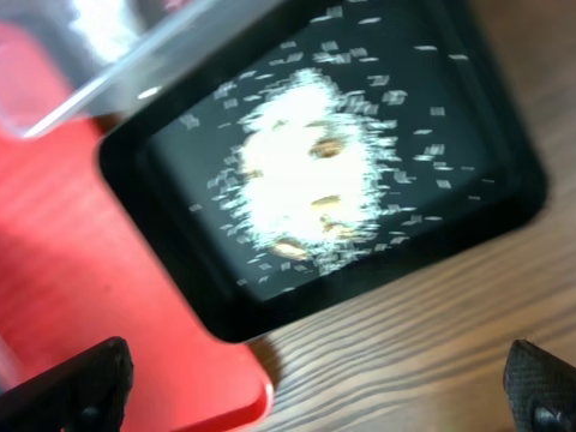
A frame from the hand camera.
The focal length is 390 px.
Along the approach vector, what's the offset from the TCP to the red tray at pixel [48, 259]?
Approximately 24.8 cm.
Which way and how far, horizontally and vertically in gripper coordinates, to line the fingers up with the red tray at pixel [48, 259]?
You'd move 26.2 cm left and 12.3 cm down.
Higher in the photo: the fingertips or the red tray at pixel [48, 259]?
The red tray at pixel [48, 259] is higher in the photo.
